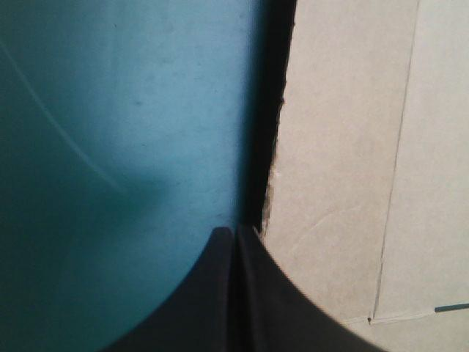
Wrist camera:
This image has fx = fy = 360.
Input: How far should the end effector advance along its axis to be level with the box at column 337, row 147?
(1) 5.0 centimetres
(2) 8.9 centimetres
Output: 2
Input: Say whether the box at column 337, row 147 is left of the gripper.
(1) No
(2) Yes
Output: 1
